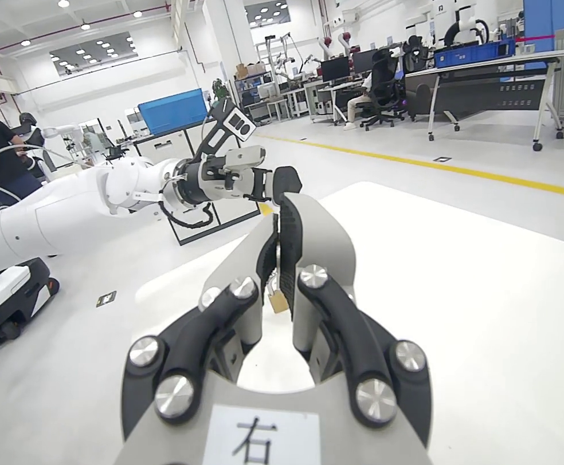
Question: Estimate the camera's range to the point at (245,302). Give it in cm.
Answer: 8

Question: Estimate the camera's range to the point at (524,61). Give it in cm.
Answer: 200

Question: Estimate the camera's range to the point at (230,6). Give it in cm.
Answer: 429

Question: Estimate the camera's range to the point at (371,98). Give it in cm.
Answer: 410

